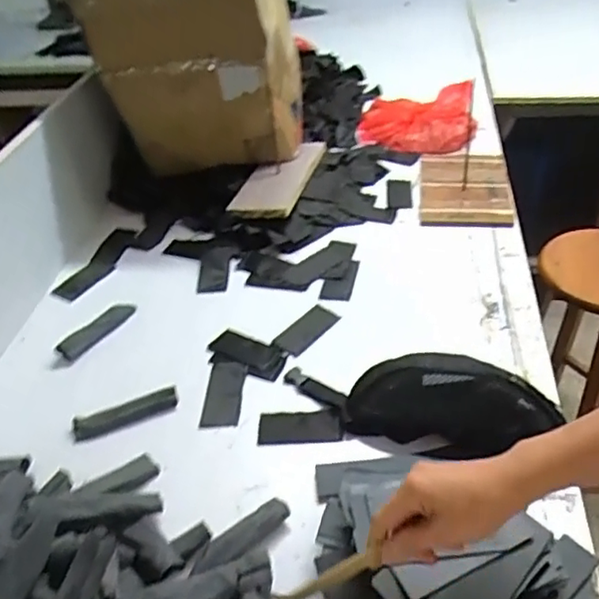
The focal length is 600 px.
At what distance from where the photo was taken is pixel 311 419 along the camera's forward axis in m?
0.86

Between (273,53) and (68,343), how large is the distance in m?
0.62

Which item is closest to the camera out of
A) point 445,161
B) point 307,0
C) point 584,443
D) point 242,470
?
point 584,443

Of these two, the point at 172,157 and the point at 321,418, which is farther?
the point at 172,157

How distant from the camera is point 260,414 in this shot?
34.76 inches

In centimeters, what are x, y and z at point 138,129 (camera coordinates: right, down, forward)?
(-32.7, -34.7, 124.4)

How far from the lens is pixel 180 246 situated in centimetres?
121.2

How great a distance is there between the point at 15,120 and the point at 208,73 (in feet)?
4.29

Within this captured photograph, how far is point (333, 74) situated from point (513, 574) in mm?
1266

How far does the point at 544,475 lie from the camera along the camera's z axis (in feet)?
1.51

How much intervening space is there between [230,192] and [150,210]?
0.618 ft

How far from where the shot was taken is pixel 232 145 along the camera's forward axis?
126.2 cm

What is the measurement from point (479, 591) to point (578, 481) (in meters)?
0.19

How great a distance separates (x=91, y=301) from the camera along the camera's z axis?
3.631 feet

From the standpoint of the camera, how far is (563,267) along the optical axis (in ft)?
4.57

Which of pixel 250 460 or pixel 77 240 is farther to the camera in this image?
pixel 77 240

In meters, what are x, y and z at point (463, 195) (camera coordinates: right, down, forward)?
(0.352, -0.224, 1.287)

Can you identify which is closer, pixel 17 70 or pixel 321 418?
pixel 321 418

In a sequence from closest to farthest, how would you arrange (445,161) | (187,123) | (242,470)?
(242,470) → (187,123) → (445,161)

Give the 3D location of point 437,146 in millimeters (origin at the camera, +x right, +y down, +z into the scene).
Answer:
(334, -370, 1455)

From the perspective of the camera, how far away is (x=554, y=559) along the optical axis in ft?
2.04

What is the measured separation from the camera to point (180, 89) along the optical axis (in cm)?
114.1

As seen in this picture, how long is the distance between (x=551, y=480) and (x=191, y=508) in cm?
47.5
